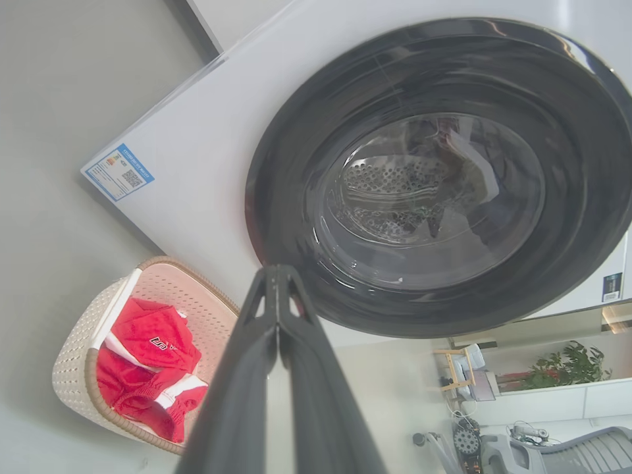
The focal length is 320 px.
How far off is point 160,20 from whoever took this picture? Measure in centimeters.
87.1
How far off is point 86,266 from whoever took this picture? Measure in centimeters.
48.5
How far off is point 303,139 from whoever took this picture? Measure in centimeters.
38.9
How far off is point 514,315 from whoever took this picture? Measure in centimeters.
50.0
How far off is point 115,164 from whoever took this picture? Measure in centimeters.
47.5
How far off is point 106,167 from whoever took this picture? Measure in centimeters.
48.1
